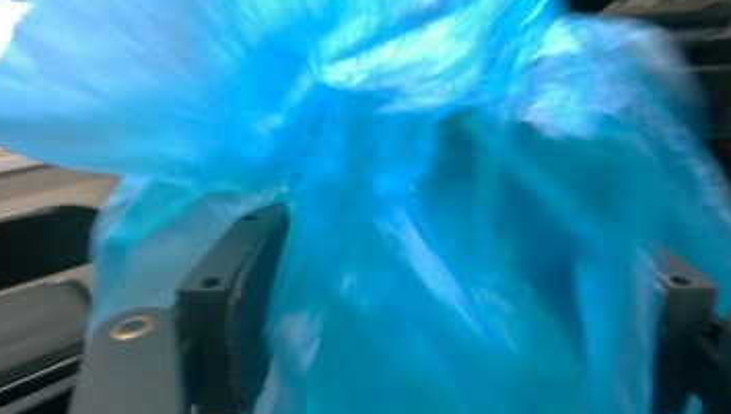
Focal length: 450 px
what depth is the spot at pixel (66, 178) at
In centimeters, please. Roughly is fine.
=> 154 centimeters
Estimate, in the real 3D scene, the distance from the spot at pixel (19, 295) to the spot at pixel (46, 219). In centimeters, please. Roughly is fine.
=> 48 centimeters
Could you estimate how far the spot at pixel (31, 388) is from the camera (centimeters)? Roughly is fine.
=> 94 centimeters
